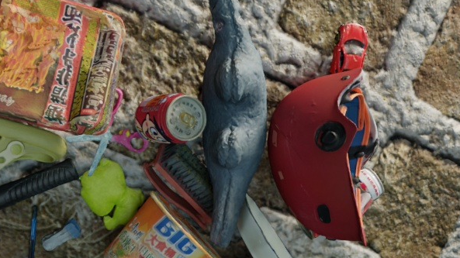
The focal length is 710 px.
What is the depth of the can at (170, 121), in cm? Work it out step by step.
Edges: (134, 118), (206, 118)
Physical size parallel to the image plane ≈ 9.6 cm
Size in pixels = 206 − 134 = 72 px
Distance from the camera = focal length × physical size / size in pixels = 710 × 9.6 / 72 = 94.7 cm
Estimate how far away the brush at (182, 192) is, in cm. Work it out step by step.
Edges: (144, 162), (209, 227)
Physical size parallel to the image plane ≈ 13.0 cm
Size in pixels = √((209 − 144)² + (227 − 162)²) = 92 px
Distance from the camera = focal length × physical size / size in pixels = 710 × 13.0 / 92 = 100.3 cm
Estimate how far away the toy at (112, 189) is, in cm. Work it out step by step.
Edges: (87, 172), (128, 221)
Physical size parallel to the image plane ≈ 9.0 cm
Size in pixels = √((128 − 87)² + (221 − 172)²) = 64 px
Distance from the camera = focal length × physical size / size in pixels = 710 × 9.0 / 64 = 99.8 cm
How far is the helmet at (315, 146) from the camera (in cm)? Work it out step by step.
Edges: (335, 72), (335, 240)
Physical size parallel to the image plane ≈ 23.2 cm
Size in pixels = 240 − 72 = 168 px
Distance from the camera = focal length × physical size / size in pixels = 710 × 23.2 / 168 = 98.0 cm
